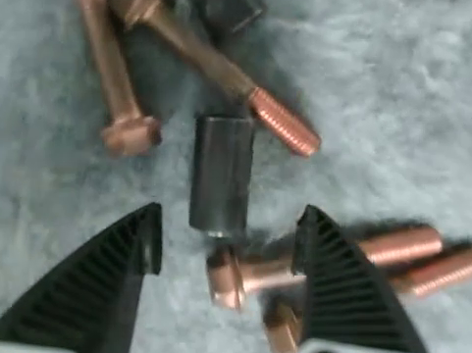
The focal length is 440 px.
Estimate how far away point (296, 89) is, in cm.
13.6
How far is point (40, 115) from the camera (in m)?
0.136
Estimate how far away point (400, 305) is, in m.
0.088
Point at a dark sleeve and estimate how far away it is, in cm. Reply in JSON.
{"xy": [222, 174], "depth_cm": 12.6}
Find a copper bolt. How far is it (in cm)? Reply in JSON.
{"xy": [271, 274], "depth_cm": 13.5}
